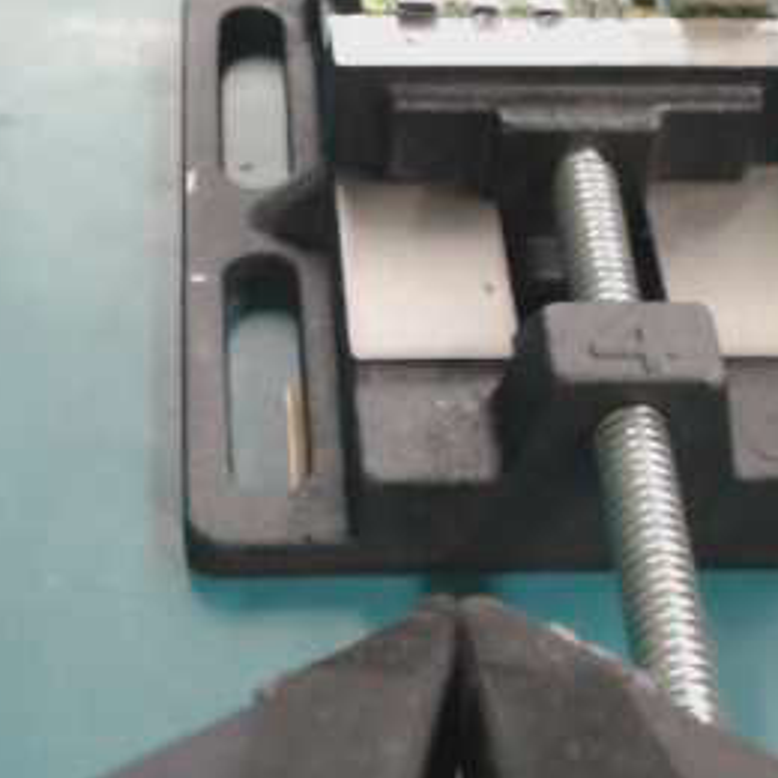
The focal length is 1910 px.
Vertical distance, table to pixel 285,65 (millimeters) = 0
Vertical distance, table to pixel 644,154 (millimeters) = 43
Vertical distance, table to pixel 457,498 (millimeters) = 23
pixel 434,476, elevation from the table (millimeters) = 28
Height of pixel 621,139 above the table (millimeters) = 47
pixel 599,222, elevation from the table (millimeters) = 46
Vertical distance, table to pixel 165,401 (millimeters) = 0
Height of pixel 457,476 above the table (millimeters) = 28
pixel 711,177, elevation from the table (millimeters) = 32
